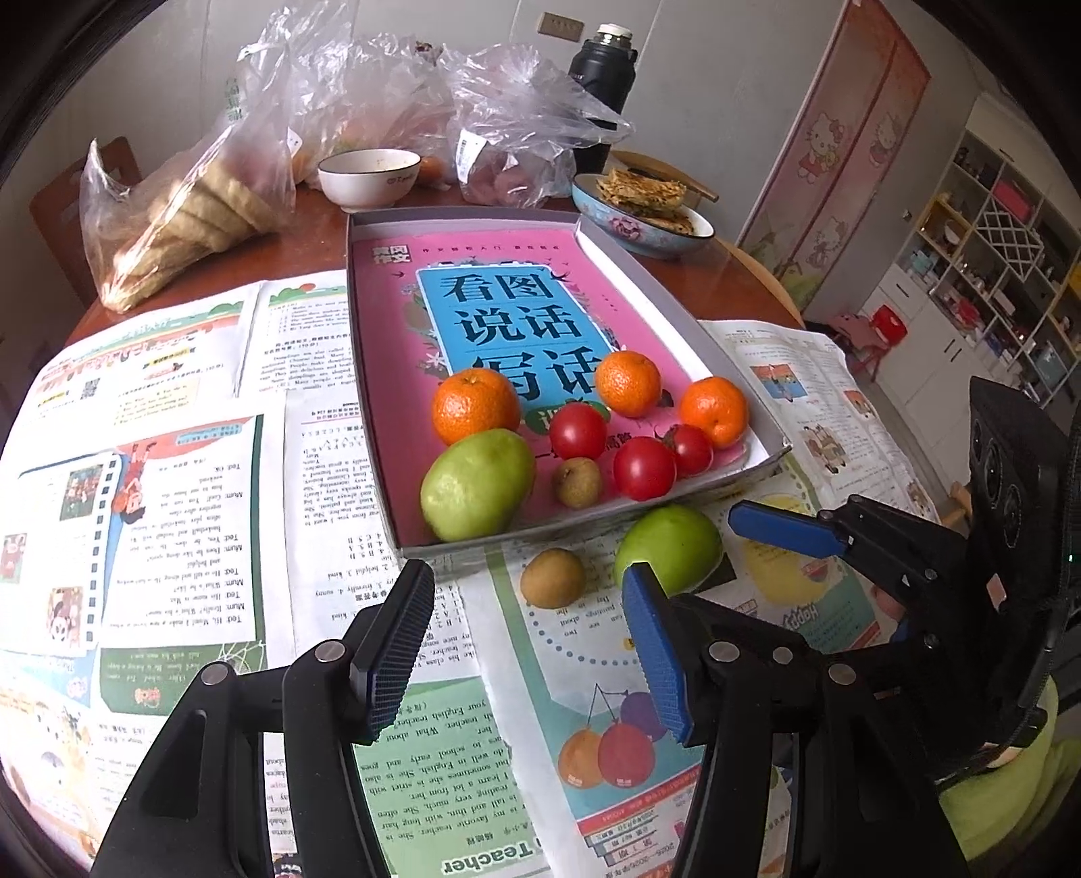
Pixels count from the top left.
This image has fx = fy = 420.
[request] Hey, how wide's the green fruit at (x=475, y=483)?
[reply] roughly 4.5 centimetres
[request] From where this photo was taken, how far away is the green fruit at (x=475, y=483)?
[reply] The green fruit at (x=475, y=483) sits about 14.9 centimetres away.
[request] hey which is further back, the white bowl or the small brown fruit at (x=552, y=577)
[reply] the white bowl
